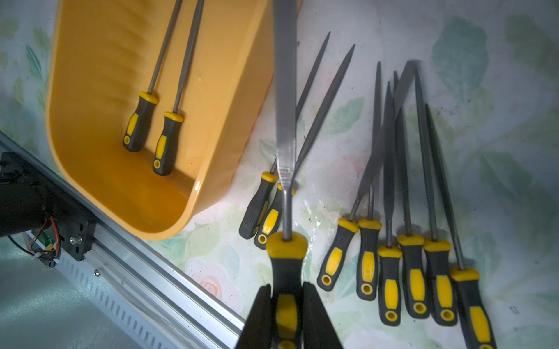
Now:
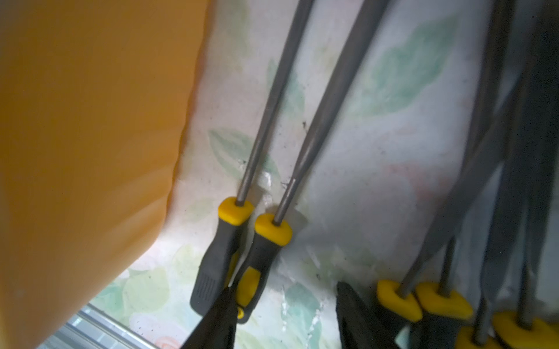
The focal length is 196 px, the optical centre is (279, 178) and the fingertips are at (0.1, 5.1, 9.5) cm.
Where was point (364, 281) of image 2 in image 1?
[334, 220]
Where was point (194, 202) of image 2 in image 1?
[245, 177]
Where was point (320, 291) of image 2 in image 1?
[311, 229]
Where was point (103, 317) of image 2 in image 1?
[165, 264]
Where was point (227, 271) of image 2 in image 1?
[261, 211]
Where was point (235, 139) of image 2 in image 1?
[271, 144]
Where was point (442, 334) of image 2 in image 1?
[370, 241]
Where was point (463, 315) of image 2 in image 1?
[377, 227]
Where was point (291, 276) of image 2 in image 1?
[295, 221]
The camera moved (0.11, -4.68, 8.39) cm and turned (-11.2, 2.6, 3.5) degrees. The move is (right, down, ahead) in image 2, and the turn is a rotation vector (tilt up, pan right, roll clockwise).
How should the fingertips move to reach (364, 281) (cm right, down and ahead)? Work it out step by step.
Match in image 1: (334, 220)
Lens distortion: small
Without the rotation = (334, 220) rotated by (11.2, -2.6, -3.5) degrees = (325, 178)
Parallax in y = 178 − 281 = -103 px
Pixels from centre = 178 − 178 = 0 px
Depth = (focal length × move down − pixels from centre × move ahead) ÷ parallax = (196 × (-4.68) − 0 × 8.39) ÷ (-103) = (-917.28 − 0) ÷ (-103) = -917.28 ÷ (-103) = 8.9 cm
Right of the camera ≈ 3.8 cm
Down from the camera ≈ 4.3 cm
From the fingertips = (right, down, depth) − fingertips = (3.8, 4.3, 8.9) − (0.1, 5.1, 9.5) = (3.7, -0.8, -0.6) cm
Between the fingers? maybe
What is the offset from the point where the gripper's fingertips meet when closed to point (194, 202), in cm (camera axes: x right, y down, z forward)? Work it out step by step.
Match in image 1: (245, 177)
Lens distortion: small
Without the rotation = (245, 177) rotated by (11.2, -2.6, -3.5) degrees = (234, 140)
Parallax in y = 140 − 202 = -62 px
Pixels from centre = 140 − 178 = -38 px
Depth = (focal length × move down − pixels from centre × move ahead) ÷ parallax = (196 × (-4.68) − (-38) × 8.39) ÷ (-62) = (-917.28 − (-318.82)) ÷ (-62) = -598.46 ÷ (-62) = 9.7 cm
Right of the camera = (x − centre x) × depth ÷ focal length = (194 − 279) × 9.7 ÷ 196 = -4.2 cm
Down from the camera = (y − centre y) × depth ÷ focal length = (202 − 178) × 9.7 ÷ 196 = 1.2 cm
From the fingertips = (right, down, depth) − fingertips = (-4.2, 1.2, 9.7) − (0.1, 5.1, 9.5) = (-4.3, -3.9, 0.2) cm
Between the fingers? no
